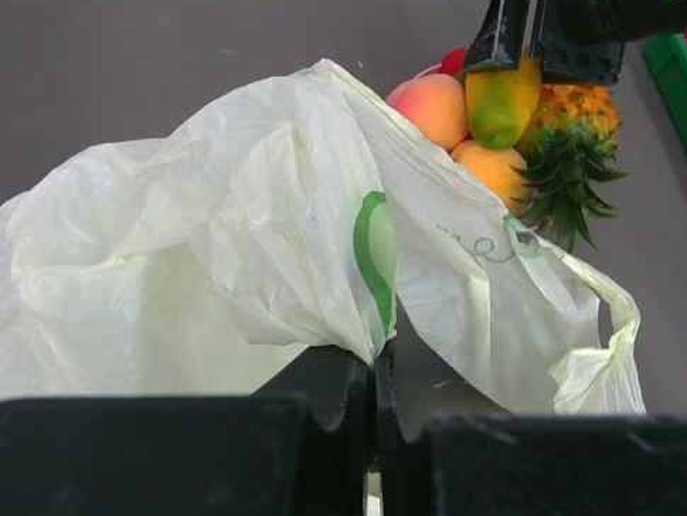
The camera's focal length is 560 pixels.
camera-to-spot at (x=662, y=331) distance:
51.7 cm.
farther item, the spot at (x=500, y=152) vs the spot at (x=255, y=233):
The spot at (x=500, y=152).
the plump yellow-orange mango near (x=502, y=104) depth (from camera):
42.9 cm.
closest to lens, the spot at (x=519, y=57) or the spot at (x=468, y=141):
The spot at (x=519, y=57).
